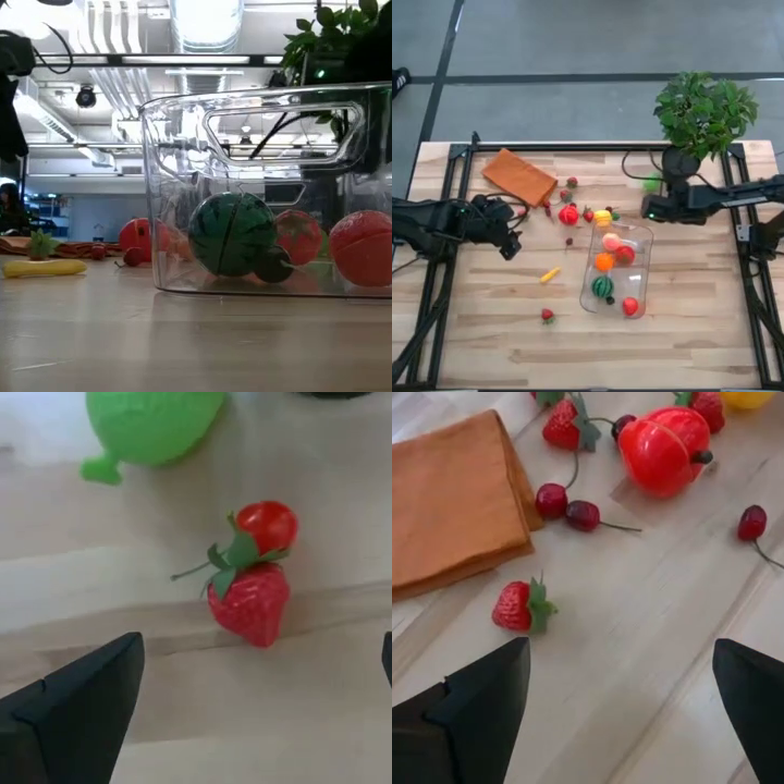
Measured against the claw, the green fruit at (x=155, y=418) lies left.
Relative to where the gripper currently aims, the strawberry at (x=249, y=602) lies 0.7 centimeters to the left and 0.5 centimeters up.
Moving straight along its axis, the tool tip reaches the level of the green fruit at (x=155, y=418) after 4.5 centimeters.
